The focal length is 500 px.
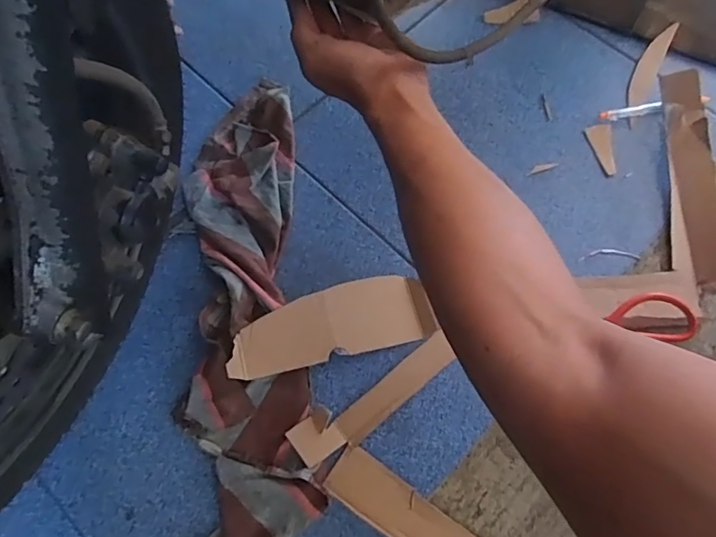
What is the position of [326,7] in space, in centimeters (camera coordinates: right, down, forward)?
(-2.7, -22.7, 44.7)

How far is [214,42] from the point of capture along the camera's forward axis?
0.676 meters

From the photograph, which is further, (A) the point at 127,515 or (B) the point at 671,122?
(B) the point at 671,122

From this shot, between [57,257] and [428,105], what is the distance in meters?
0.257

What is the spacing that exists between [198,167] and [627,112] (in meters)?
0.514

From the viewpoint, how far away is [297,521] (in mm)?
461

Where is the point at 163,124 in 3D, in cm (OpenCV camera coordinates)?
(-12.5, -9.3, 33.4)

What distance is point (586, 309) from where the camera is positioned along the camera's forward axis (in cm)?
23.2

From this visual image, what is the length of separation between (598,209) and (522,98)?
169 mm

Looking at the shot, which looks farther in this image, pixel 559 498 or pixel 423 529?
pixel 423 529

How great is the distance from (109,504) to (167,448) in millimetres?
68

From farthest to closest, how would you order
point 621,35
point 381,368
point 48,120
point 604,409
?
point 621,35
point 381,368
point 48,120
point 604,409

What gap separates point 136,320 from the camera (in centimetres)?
53.3

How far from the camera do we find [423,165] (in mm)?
309

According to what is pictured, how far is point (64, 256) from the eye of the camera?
271 mm

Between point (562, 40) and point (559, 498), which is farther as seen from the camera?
point (562, 40)

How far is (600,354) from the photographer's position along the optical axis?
20.7 centimetres

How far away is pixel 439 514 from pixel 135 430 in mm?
302

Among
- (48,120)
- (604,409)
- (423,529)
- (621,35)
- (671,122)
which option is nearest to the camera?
(604,409)

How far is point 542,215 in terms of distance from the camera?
0.564m

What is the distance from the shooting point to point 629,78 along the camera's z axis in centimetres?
63.1

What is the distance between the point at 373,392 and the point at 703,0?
66.5 centimetres

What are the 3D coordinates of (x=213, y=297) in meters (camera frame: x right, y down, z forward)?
(-0.147, 0.030, 0.521)
